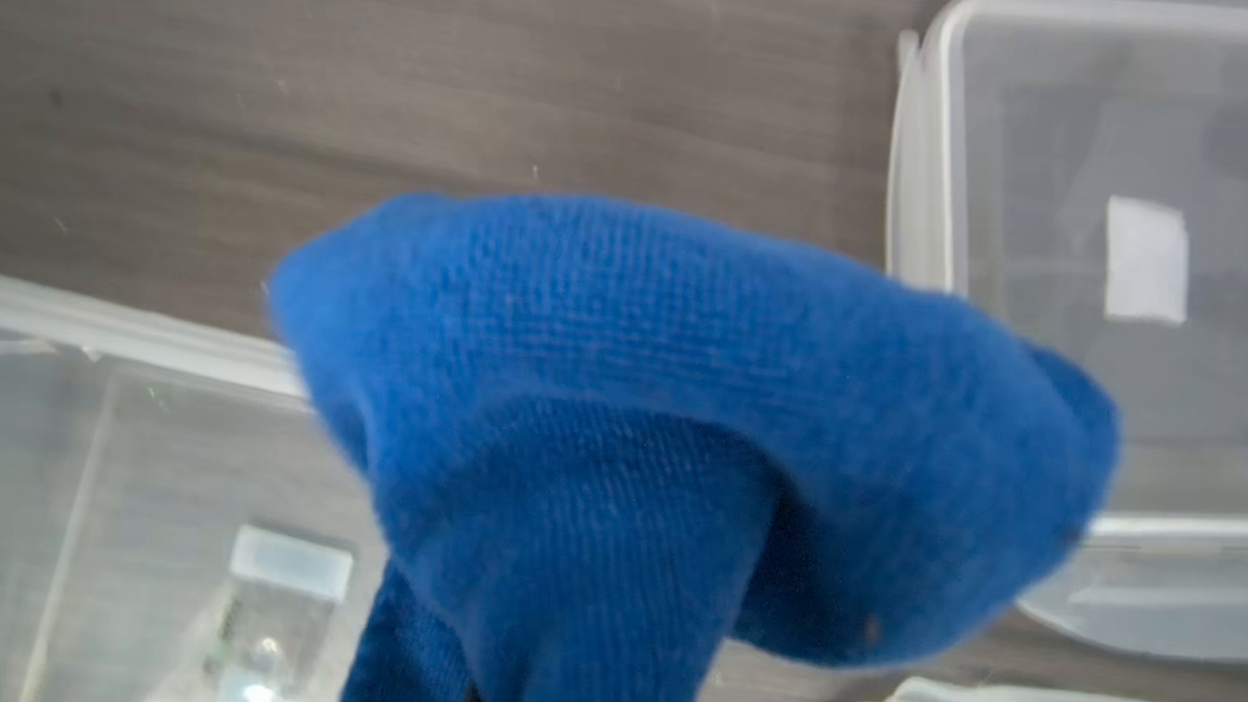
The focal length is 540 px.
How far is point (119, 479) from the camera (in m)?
0.168
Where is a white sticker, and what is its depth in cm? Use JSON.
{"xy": [1148, 268], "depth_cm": 18.6}
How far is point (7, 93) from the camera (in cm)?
17.7
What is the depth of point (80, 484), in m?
0.167
